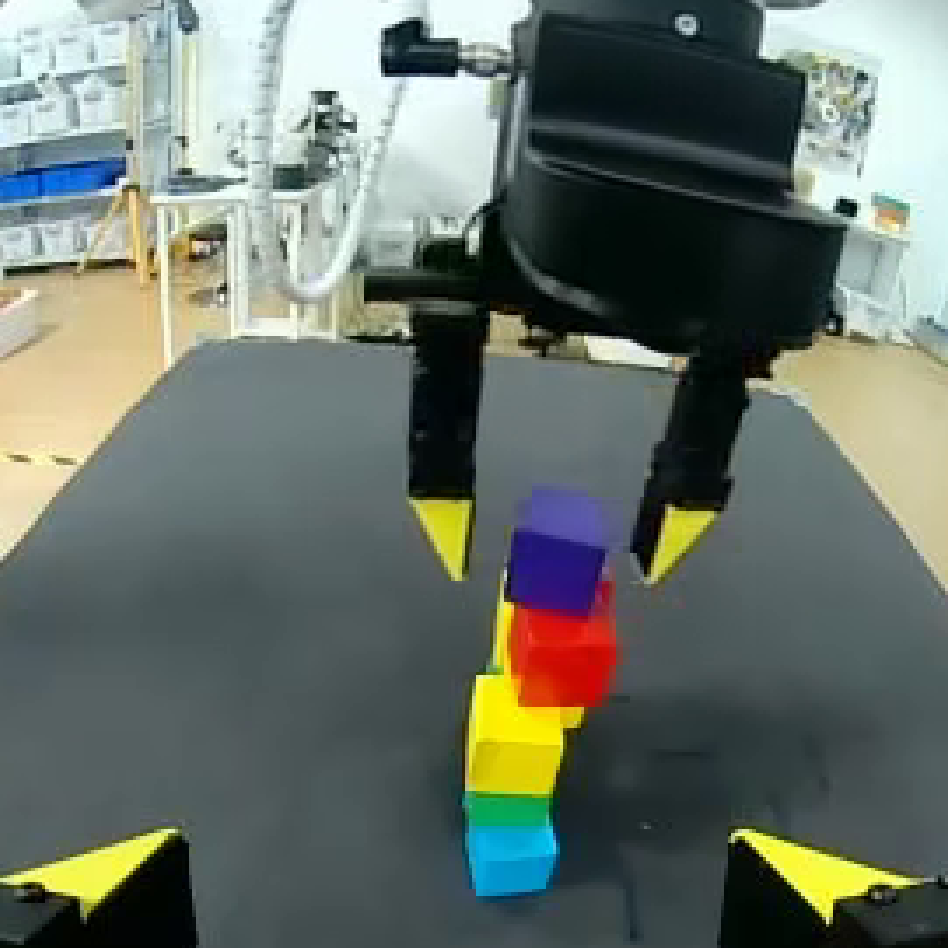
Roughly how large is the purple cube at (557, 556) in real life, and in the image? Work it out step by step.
Actual size ≈ 4.1 cm
Opposite edges: (545, 610), (572, 490)
Apparent size = √((572 - 545)² + (610 - 490)²) = 123 px
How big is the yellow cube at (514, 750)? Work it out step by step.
Actual size ≈ 3.9 cm
Opposite edges: (514, 683), (514, 792)
Apparent size = 792 - 683 = 109 px
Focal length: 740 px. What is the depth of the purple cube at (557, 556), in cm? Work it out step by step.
Depth = focal length · actual size / apparent size = 740 · 4.1 / 123 = 24.7 cm
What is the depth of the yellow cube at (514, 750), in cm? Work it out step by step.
Depth = focal length · actual size / apparent size = 740 · 3.9 / 109 = 26.5 cm
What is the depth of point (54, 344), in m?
2.753
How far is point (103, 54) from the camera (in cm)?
295.0
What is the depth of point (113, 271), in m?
3.700
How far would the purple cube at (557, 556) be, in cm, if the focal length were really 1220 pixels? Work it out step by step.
Depth = focal length · actual size / apparent size = 1220 · 4.1 / 123 = 40.7 cm
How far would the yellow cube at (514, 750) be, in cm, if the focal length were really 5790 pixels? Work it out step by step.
Depth = focal length · actual size / apparent size = 5790 · 3.9 / 109 = 207.2 cm
